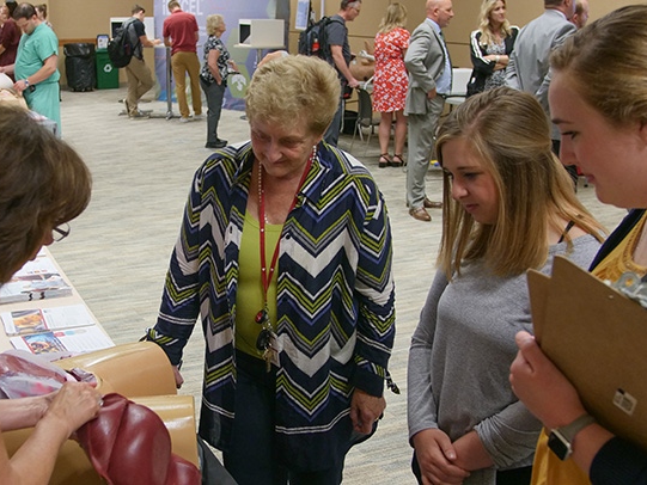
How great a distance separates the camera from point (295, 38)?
12235 mm

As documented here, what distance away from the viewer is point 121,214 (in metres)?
6.65

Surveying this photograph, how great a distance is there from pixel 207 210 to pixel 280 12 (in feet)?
35.1

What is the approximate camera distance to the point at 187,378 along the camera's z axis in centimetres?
383

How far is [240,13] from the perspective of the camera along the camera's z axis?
497 inches

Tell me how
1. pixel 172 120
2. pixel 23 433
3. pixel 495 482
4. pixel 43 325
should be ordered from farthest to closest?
pixel 172 120 → pixel 43 325 → pixel 495 482 → pixel 23 433

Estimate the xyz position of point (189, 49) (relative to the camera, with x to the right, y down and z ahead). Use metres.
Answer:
(-1.92, -2.76, 11.44)

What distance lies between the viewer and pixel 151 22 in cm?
1445

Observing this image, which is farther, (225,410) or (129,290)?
(129,290)

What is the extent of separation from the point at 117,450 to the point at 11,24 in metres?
10.4

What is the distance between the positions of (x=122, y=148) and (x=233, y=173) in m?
8.04

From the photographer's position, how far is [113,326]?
4384mm

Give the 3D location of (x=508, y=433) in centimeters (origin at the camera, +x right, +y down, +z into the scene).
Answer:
(39, 40, 170)

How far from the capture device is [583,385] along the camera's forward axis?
3.75 feet

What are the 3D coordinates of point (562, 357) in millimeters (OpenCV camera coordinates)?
(340, 164, 1162)

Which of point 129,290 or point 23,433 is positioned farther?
point 129,290

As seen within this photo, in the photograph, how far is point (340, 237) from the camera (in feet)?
6.38

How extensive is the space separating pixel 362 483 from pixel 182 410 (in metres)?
1.64

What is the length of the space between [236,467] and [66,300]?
1.06 meters

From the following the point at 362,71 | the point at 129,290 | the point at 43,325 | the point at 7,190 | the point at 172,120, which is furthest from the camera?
the point at 172,120

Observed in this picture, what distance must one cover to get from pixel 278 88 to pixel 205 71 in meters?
8.45

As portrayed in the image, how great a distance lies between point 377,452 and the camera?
330cm

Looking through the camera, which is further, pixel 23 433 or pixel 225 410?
pixel 225 410
